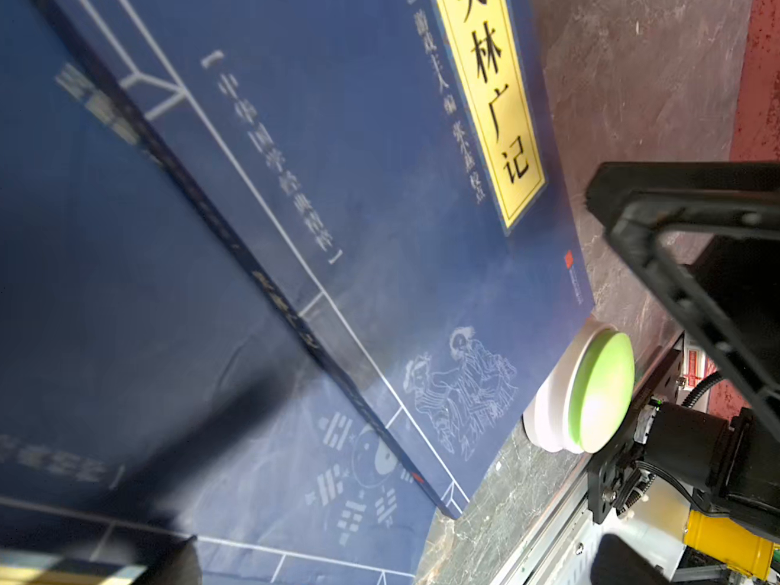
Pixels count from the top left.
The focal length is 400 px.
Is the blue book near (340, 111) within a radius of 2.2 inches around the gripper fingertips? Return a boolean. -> false
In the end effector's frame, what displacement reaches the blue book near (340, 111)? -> It's 1.4 centimetres left, 8.9 centimetres up and 5.1 centimetres forward in the gripper's frame.
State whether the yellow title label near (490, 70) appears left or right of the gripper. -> For the yellow title label near (490, 70), it's right.
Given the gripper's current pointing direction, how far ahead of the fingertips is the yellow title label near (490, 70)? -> About 9.3 centimetres, forward only.
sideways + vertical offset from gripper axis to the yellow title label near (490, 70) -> Shift 3.1 centimetres right and 10.1 centimetres up.
